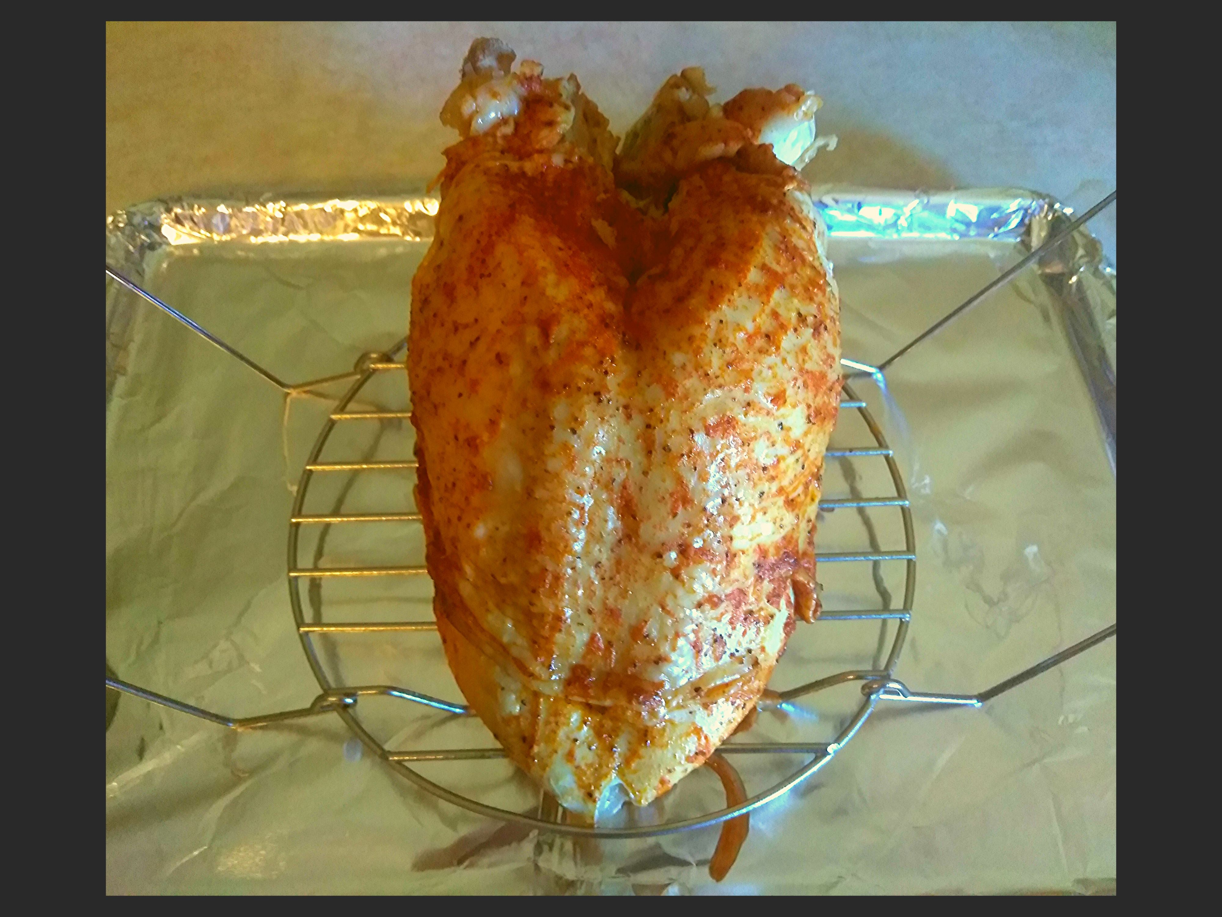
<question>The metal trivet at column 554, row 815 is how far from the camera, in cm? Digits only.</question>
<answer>27.9</answer>
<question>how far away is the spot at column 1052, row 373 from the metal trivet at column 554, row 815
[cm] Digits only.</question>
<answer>21.7</answer>
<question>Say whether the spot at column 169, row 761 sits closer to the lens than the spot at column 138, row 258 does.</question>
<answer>Yes</answer>
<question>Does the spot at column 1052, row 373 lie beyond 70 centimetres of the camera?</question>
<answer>No</answer>
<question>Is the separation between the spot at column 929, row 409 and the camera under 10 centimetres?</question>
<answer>No</answer>
